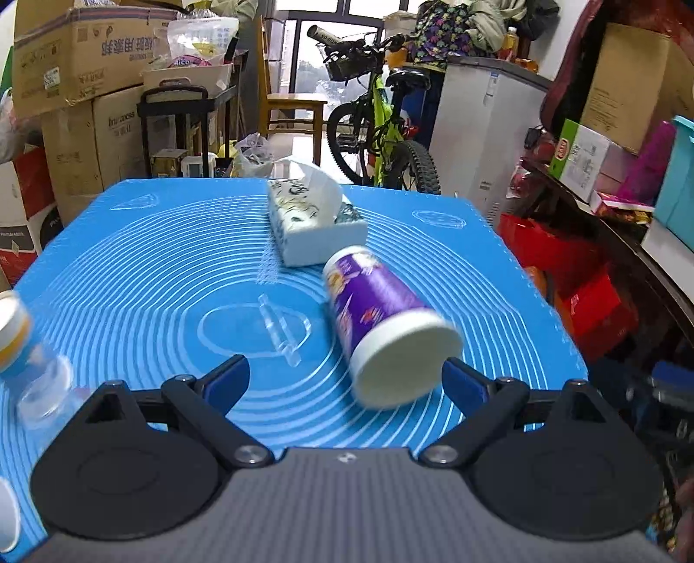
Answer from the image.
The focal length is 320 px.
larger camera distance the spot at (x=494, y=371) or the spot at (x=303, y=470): The spot at (x=494, y=371).
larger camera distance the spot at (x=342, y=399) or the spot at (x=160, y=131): The spot at (x=160, y=131).
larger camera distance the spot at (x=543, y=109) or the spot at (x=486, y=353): The spot at (x=543, y=109).
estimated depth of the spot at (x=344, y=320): 23 cm.
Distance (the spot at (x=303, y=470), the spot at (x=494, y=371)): 26 cm.
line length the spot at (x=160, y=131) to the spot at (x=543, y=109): 134 cm.
